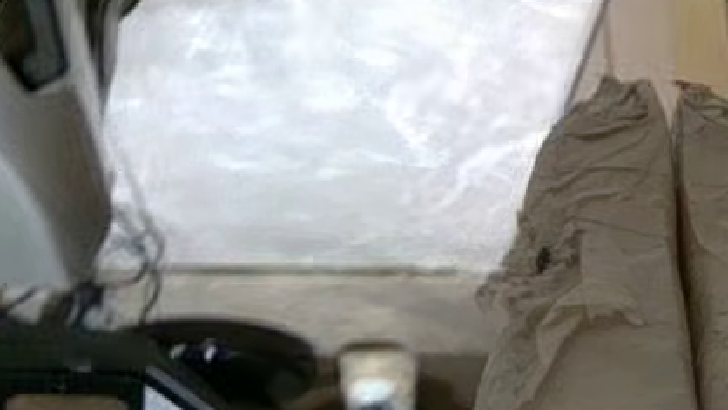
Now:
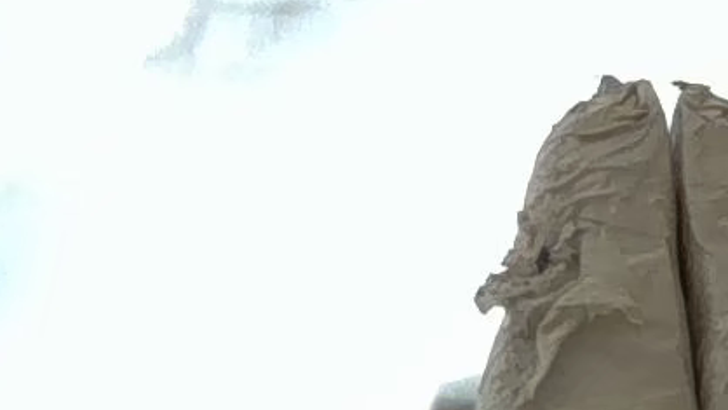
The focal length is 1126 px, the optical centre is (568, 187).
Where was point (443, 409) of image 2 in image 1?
out of view
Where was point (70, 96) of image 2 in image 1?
out of view
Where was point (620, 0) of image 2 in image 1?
out of view
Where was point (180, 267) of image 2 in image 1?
out of view
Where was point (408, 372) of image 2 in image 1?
out of view
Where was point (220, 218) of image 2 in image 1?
out of view
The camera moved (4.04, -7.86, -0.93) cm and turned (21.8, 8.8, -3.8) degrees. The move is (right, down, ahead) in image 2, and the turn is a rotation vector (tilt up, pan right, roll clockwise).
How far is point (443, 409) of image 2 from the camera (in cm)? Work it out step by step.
Match in image 1: out of view, so can't triangulate
Depth ≈ 83.9 cm
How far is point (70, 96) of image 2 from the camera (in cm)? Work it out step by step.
Match in image 1: out of view, so can't triangulate
Depth ≈ 64.1 cm
